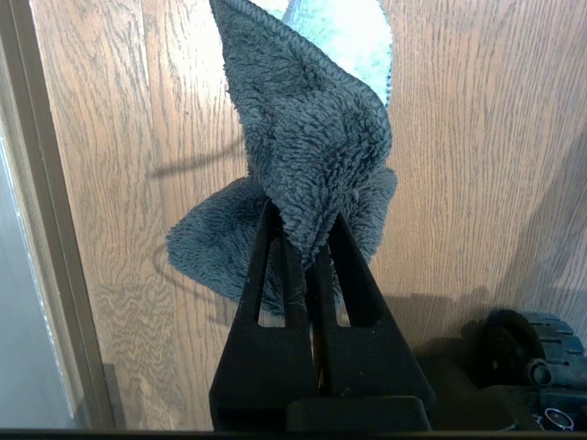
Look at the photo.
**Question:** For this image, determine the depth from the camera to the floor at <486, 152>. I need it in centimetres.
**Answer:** 47.9

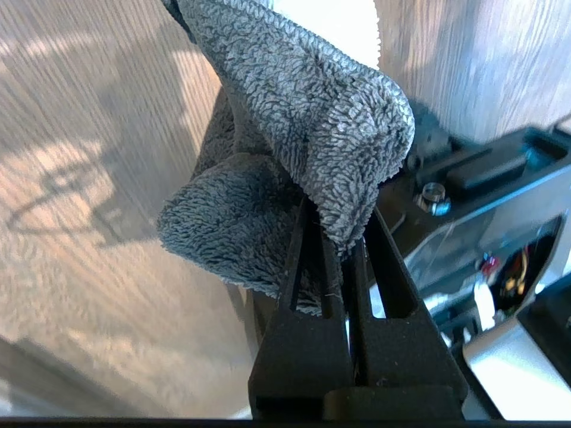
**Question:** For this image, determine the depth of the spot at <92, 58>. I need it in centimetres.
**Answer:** 37.0

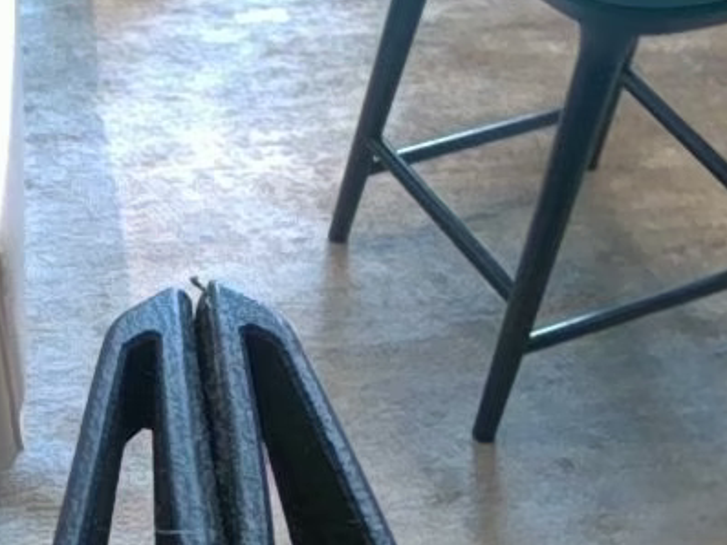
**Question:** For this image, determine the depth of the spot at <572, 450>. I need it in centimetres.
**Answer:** 139.8

